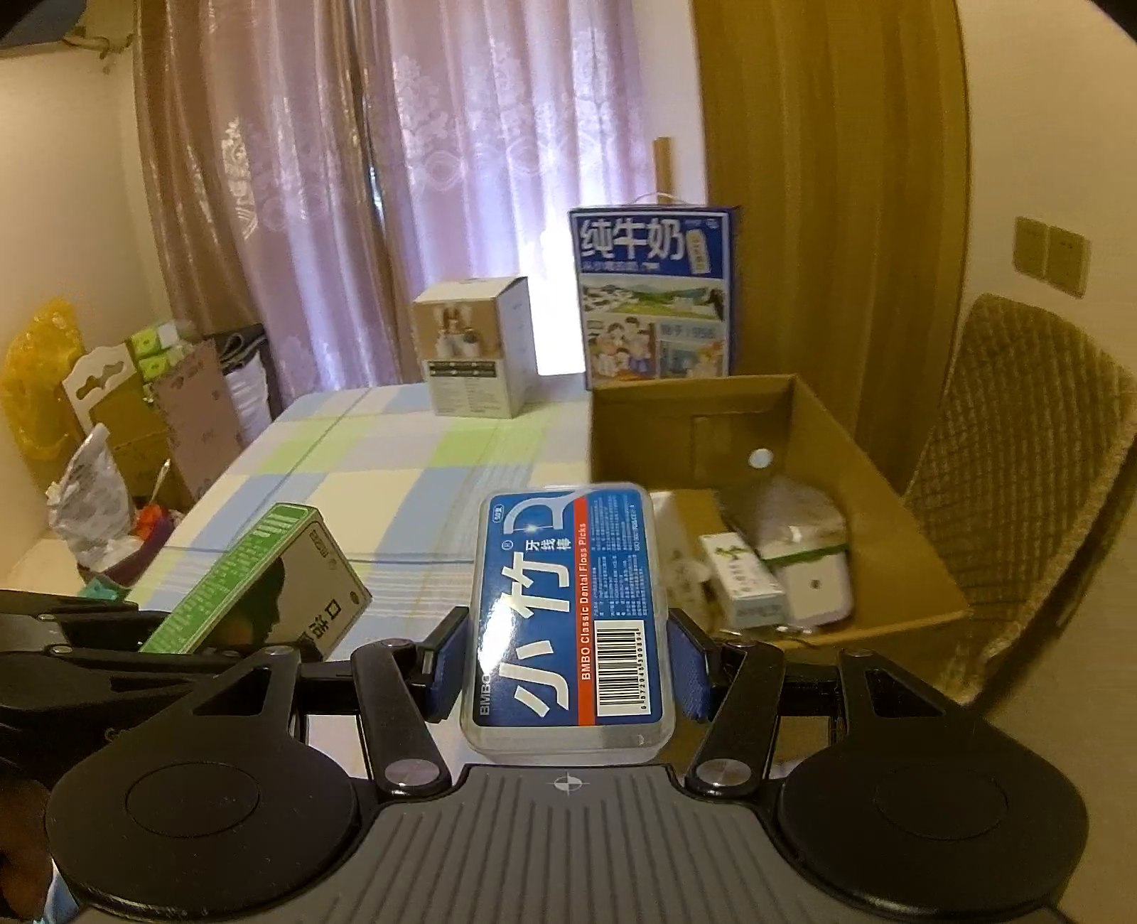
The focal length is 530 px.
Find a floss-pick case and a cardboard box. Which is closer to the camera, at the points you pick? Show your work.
Floss-pick case: pixel (570, 620), depth ≈ 12.7 cm
Cardboard box: pixel (894, 497), depth ≈ 31.7 cm
Depths: 12.7 < 31.7
Closer: floss-pick case
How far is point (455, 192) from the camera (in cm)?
146.0
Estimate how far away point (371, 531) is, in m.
0.574
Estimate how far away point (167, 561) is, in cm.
55.2
